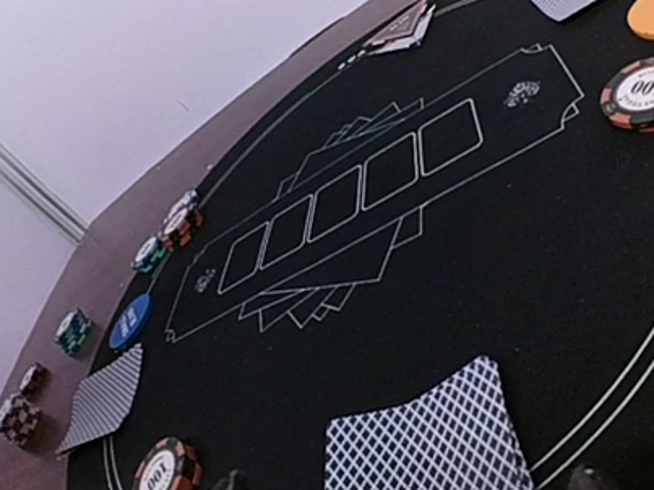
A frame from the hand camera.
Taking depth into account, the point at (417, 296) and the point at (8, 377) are 602 mm apart.
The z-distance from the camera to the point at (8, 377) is 596 mm.
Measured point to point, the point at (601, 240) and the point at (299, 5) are 532 mm apart.
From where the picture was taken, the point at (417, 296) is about 201 mm away.
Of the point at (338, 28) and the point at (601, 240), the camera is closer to the point at (601, 240).
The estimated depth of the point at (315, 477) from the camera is 175 mm.
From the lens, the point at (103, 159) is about 769 mm away.
